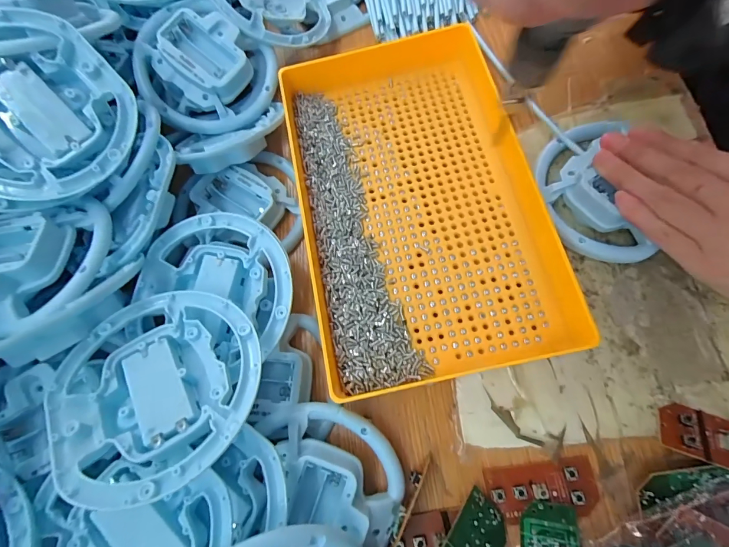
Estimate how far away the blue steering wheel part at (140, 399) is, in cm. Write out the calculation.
Opposite edges: (44, 401), (254, 399)
Physical size: about 11.0 cm
Apparent size = sqrt((254 - 44)^2 + (401 - 399)^2) = 210 px
Focal length: about 370 px
Distance from the camera = focal length * physical size / apparent size = 370 * 11.0 / 210 = 19.4 cm
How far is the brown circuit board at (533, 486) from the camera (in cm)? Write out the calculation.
Opposite edges: (490, 497), (596, 482)
Physical size: about 6.1 cm
Apparent size = sqrt((596 - 490)^2 + (497 - 482)^2) = 107 px
Distance from the camera = focal length * physical size / apparent size = 370 * 6.1 / 107 = 21.1 cm
